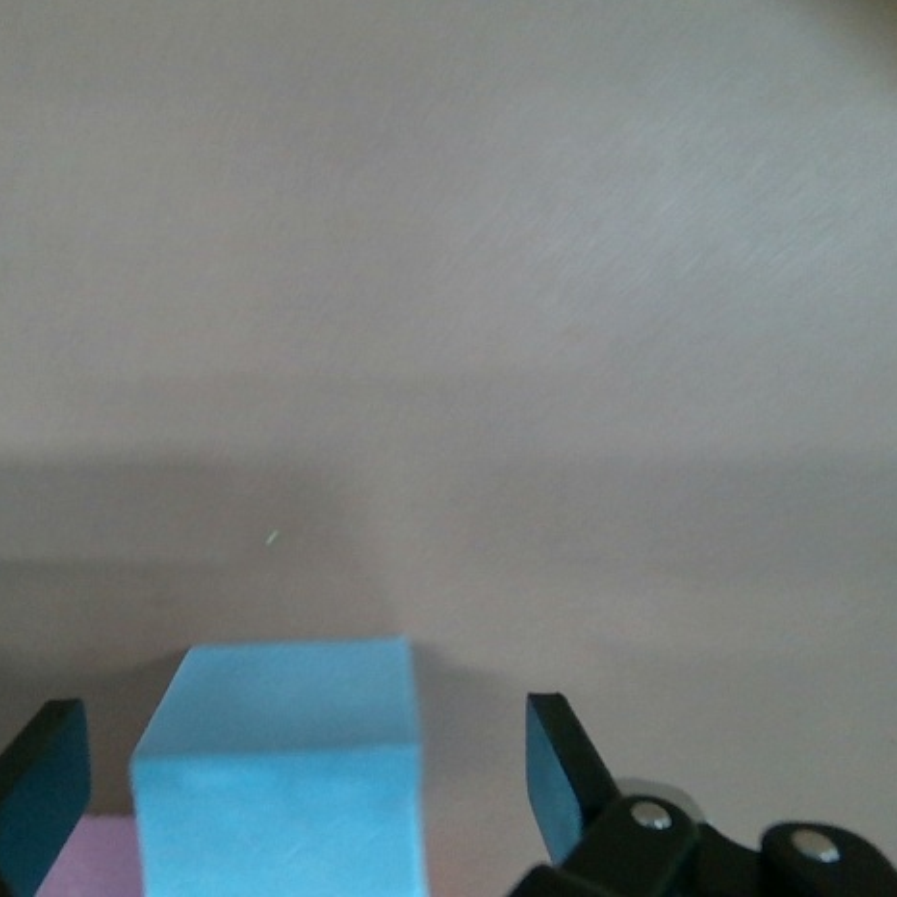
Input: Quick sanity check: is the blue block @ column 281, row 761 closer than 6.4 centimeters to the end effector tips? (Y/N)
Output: Y
